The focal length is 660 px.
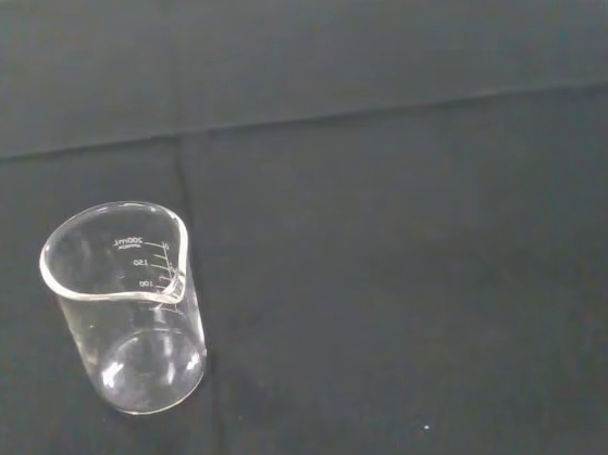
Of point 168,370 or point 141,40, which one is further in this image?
point 141,40

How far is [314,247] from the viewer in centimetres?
45.3

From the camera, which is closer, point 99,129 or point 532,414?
point 532,414

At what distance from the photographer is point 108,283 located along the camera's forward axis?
0.357m

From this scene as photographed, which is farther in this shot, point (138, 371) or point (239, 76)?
point (239, 76)

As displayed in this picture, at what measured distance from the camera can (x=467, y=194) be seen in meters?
0.494

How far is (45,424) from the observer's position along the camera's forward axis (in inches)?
14.00

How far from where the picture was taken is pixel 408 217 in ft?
1.557

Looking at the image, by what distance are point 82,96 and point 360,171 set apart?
0.266 m

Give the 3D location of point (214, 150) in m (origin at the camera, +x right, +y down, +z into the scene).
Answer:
(-0.072, -0.063, 0.535)

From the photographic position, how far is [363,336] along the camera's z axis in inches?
15.60

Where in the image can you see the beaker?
(128, 307)

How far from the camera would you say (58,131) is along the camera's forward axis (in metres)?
0.553

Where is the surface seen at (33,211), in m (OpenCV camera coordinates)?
(-0.196, -0.012, 0.480)

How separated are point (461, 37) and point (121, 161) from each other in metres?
0.366

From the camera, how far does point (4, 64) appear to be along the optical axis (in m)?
0.636

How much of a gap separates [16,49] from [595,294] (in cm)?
56.6

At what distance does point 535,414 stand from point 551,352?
0.045 m
